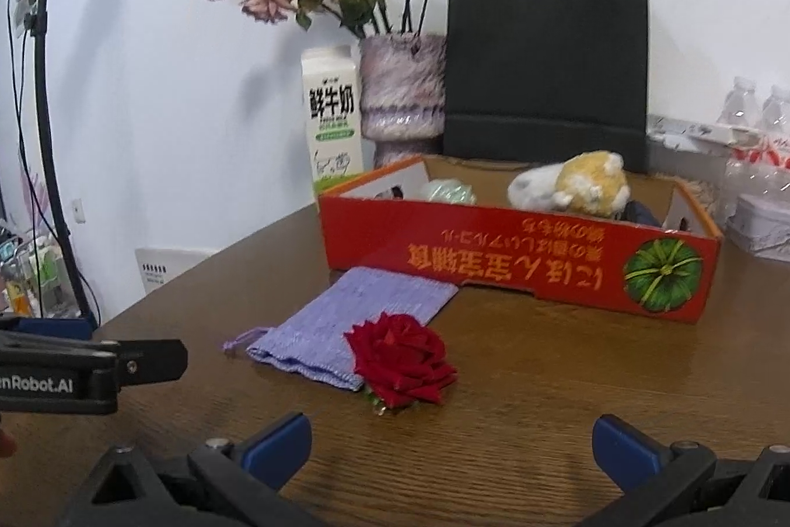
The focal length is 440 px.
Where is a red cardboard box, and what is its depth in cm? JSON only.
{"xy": [554, 255], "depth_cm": 31.1}
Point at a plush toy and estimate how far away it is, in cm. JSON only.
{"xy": [590, 184], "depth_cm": 33.1}
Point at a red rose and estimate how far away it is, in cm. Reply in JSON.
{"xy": [398, 356], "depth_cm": 22.1}
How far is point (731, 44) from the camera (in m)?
0.437
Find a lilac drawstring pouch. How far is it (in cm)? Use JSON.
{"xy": [311, 345], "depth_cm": 26.7}
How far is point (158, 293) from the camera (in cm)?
36.8
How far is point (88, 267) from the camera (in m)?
1.152
